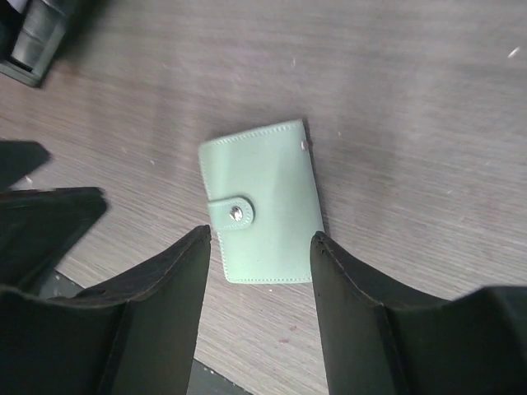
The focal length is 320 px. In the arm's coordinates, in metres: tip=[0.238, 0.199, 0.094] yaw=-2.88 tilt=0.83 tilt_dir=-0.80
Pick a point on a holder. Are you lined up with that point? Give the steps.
Holder: pixel (263, 202)
Going straight down, the gripper lands at: (306, 210)
Error right in the picture: about -0.027 m
Error up in the picture: about 0.003 m
Picture right, in the arm's axes = (cos(yaw), sin(yaw)) = (cos(-2.88), sin(-2.88)) = (-0.966, -0.259)
Picture up, in the arm's axes = (-sin(yaw), cos(yaw)) = (0.259, -0.966)
Move = error right * picture right + error up * picture up = -0.027 * (-0.966, -0.259) + 0.003 * (0.259, -0.966) = (0.027, 0.004) m
Goal = tip + move = (0.238, 0.199) + (0.027, 0.004) = (0.265, 0.203) m
Distance to move = sqrt(0.027^2 + 0.004^2) = 0.027 m
Lined up (within 0.02 m)? 0.027 >= 0.02, so no
